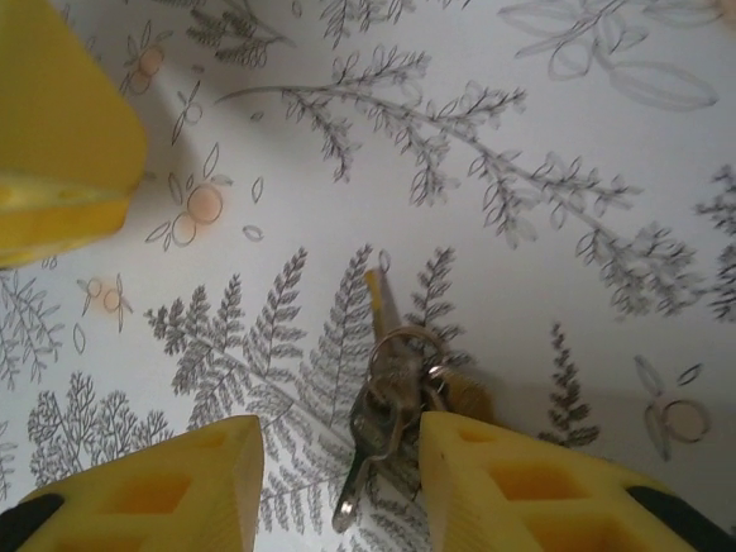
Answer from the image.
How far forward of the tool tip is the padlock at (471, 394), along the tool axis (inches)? Close to 0.6 in.
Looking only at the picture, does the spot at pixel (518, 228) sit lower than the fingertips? No.
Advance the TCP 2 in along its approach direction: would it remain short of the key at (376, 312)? No.
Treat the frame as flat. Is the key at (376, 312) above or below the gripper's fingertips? In the frame, the key at (376, 312) is above the gripper's fingertips.
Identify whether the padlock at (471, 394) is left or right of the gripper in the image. Right, as far as I can tell.
